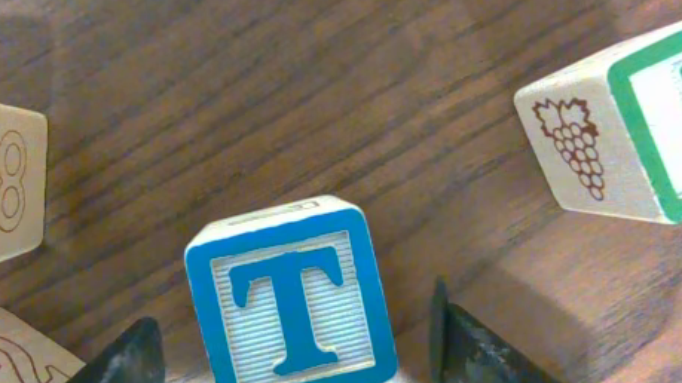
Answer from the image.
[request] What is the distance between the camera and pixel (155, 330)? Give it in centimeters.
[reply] 8.6 centimeters.
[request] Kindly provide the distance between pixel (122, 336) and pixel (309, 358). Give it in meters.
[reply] 0.033 meters.
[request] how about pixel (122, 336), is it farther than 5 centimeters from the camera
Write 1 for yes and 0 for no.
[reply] 1
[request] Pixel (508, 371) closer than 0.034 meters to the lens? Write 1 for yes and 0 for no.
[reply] 0
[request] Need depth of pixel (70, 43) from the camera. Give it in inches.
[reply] 3.8 inches.
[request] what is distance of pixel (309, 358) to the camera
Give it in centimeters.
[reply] 7.8 centimeters.
